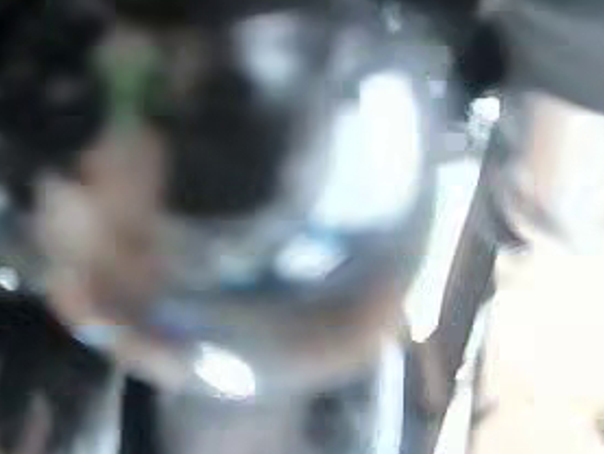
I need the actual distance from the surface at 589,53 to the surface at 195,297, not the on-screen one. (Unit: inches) 2.3 inches
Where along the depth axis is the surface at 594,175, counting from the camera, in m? 0.123 metres
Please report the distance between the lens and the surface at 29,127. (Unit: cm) 4.8 centimetres
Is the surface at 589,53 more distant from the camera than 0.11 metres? nope
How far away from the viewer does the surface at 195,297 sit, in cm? 4.9 centimetres
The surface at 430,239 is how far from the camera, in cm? 5.8 centimetres
